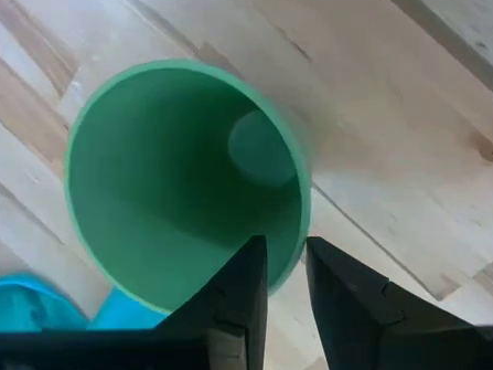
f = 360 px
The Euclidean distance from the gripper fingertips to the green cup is 100 mm.
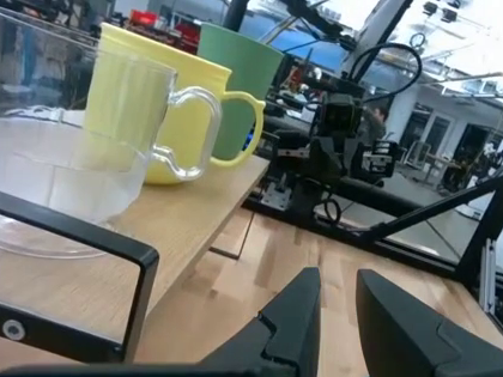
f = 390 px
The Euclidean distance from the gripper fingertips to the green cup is 359 mm.
